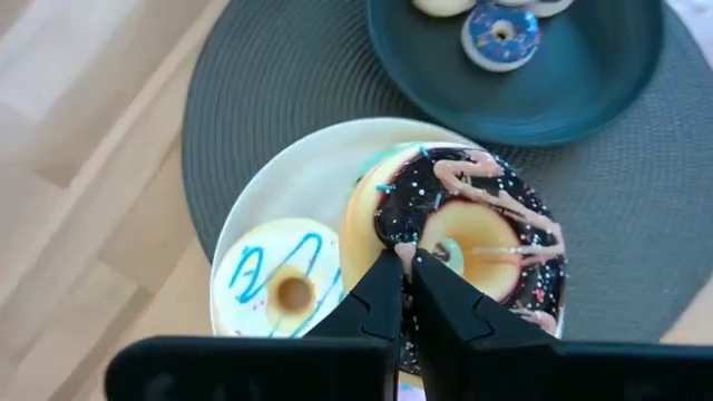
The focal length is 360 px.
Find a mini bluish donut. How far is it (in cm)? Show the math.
Position in the image: (501, 35)
Endpoints: (461, 32), (538, 44)
Size in pixels = √((538 − 461)² + (44 − 32)²) = 78 px
True size ≈ 5.3 cm
Depth = focal length × true size / size in pixels = 360 × 5.3 / 78 = 24.5 cm
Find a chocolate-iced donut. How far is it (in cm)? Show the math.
Position in the image: (443, 195)
Endpoints: (348, 201), (563, 252)
Size in pixels = √((563 − 348)² + (252 − 201)²) = 221 px
True size ≈ 6.8 cm
Depth = focal length × true size / size in pixels = 360 × 6.8 / 221 = 11.1 cm
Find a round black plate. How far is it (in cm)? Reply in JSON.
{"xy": [540, 105], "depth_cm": 24.5}
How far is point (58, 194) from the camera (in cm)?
22.5
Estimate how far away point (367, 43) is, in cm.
25.8
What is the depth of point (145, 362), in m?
0.034
